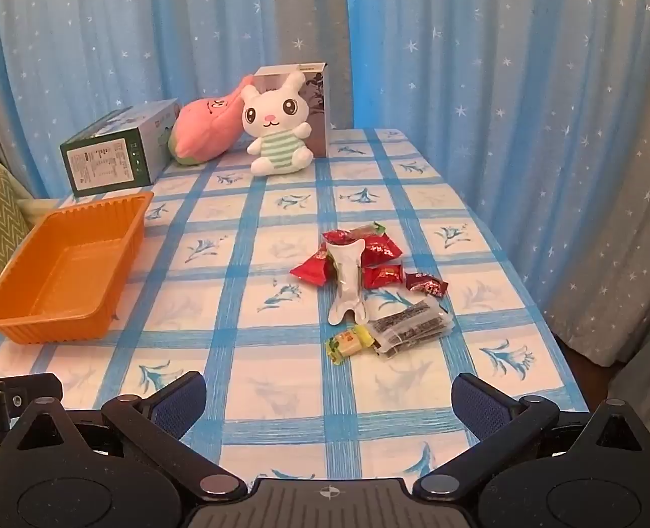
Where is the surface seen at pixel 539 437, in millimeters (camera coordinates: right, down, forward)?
(48, 38, 67)

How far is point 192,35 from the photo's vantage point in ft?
2.680

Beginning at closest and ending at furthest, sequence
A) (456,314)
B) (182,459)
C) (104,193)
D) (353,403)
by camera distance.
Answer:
1. (182,459)
2. (353,403)
3. (456,314)
4. (104,193)

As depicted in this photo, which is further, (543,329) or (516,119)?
(516,119)

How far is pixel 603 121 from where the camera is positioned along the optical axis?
2.412 feet

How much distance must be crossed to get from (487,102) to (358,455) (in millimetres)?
834

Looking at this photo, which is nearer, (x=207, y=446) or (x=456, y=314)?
(x=207, y=446)

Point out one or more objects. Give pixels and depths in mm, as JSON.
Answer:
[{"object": "dark packet", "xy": [411, 328], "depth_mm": 356}, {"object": "white rabbit plush", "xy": [277, 125], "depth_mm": 632}, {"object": "green box", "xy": [114, 153], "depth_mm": 648}, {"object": "white bone-shaped pack", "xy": [348, 284], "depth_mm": 410}, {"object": "pink plush", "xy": [204, 130], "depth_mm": 698}, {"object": "yellow-green candy", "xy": [348, 343], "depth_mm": 356}]

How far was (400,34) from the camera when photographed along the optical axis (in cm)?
76.9

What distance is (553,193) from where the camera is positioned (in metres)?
0.907

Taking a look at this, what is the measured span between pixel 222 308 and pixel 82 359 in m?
0.182

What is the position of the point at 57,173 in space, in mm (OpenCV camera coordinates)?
(-1069, -379, 1202)

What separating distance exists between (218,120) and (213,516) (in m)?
0.769

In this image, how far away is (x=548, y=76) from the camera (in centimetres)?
72.5

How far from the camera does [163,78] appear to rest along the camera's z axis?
3.041 ft

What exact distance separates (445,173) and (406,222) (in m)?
0.478

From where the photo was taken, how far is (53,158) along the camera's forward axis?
1162mm

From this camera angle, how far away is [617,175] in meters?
0.827
